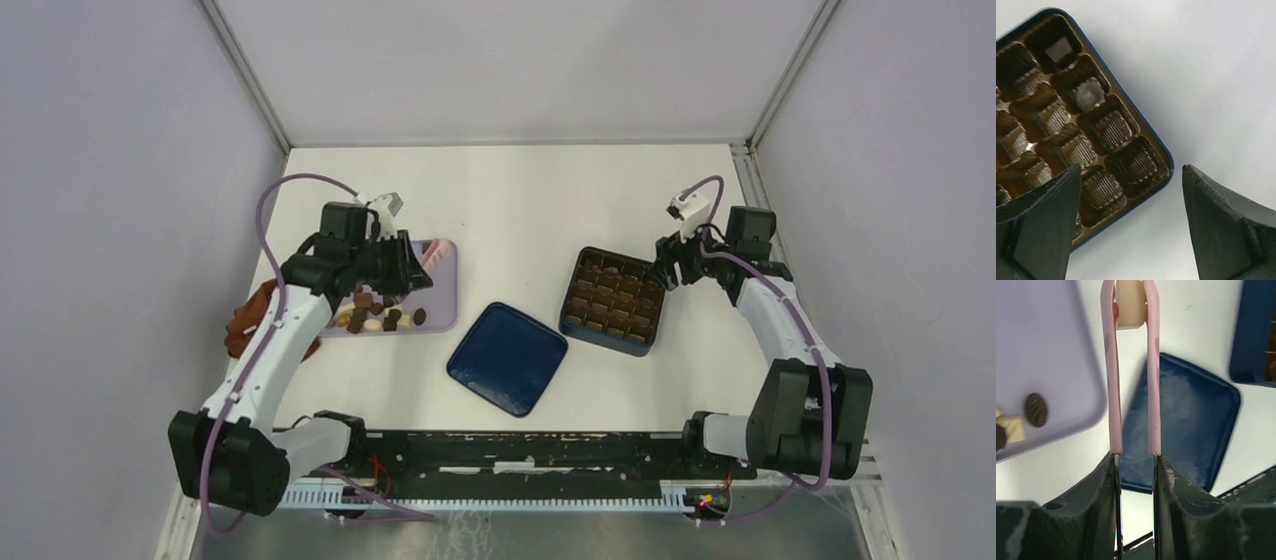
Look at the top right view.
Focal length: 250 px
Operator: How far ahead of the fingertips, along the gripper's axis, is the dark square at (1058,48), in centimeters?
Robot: 13.9 centimeters or so.
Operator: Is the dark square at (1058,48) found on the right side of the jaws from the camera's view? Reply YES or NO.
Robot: NO
